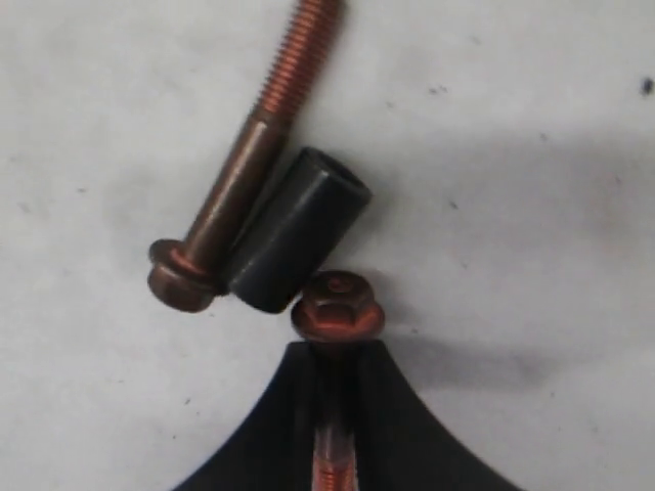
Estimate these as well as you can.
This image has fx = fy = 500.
[request] Compute the depth of the copper held bolt at (338, 308) in camera coordinates. A rough figure will do.
[reply] 0.10 meters
[request] Please report the distance between the lens and the loose sleeve at (297, 230). A rough figure will do.
[reply] 0.10 meters
[request] Let me check the distance from the copper held bolt at (338, 308) to the loose bolt at (241, 174). A rough figure will do.
[reply] 0.03 meters
[request] Does the loose bolt at (241, 174) or point (92, 321) sit farther from the camera?
[reply] point (92, 321)
[request] Which is more close to camera, point (490, 393) or point (573, 103)?
[reply] point (573, 103)
[request] How far is point (580, 174) from where the picture was taken? A rough figure will do.
[reply] 0.11 meters
[request] Tell me the distance from the viewpoint to point (465, 140). A rough figure will do.
[reply] 0.11 meters
[request] From the camera, how far is point (354, 56)? A rough figure will do.
[reply] 0.11 meters
